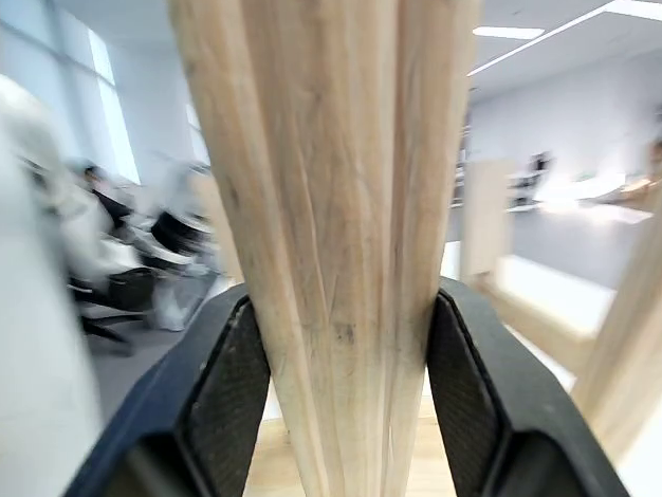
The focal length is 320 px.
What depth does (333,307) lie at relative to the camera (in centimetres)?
7.7

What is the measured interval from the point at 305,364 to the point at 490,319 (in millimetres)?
48

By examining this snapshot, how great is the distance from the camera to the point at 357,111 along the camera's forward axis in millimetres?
63

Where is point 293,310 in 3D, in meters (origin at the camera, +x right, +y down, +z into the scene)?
(-0.009, 0.015, 0.078)

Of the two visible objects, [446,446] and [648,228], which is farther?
[648,228]

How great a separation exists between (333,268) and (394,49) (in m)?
0.044

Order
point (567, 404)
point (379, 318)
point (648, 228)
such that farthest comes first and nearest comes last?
1. point (648, 228)
2. point (379, 318)
3. point (567, 404)

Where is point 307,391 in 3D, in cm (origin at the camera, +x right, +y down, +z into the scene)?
(-0.7, 4.2, 9.2)

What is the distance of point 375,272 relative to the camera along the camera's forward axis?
0.074 m

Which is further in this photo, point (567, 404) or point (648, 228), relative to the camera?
point (648, 228)

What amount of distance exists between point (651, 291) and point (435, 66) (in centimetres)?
14.9

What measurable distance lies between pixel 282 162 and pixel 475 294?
0.058m

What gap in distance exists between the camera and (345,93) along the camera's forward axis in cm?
6.2

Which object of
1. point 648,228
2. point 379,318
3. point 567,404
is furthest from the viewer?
point 648,228

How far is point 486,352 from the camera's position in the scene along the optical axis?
61mm

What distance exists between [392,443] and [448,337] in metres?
0.053

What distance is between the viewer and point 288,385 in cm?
9.2

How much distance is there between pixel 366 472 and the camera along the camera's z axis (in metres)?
0.107

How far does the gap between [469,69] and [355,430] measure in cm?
9.9

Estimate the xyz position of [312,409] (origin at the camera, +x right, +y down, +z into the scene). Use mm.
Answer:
(-6, 49, 95)

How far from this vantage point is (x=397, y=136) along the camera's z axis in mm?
66

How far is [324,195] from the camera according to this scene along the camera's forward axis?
68mm

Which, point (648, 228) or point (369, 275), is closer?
point (369, 275)
